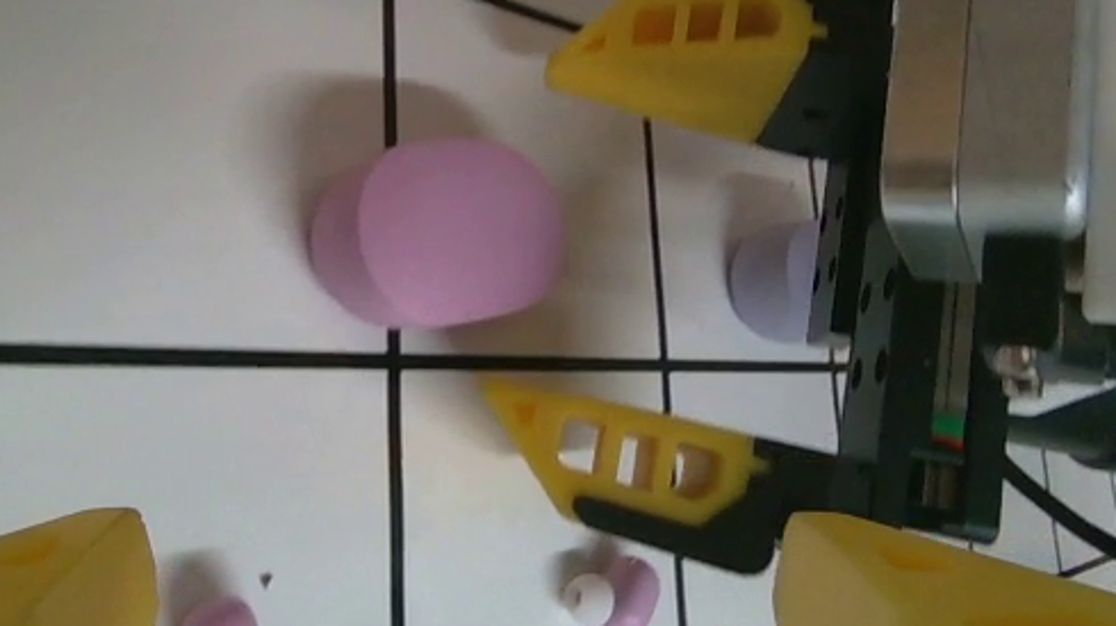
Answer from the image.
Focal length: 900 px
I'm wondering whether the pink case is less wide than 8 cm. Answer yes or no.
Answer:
yes
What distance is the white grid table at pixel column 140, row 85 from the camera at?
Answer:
Roughly 18.1 cm.
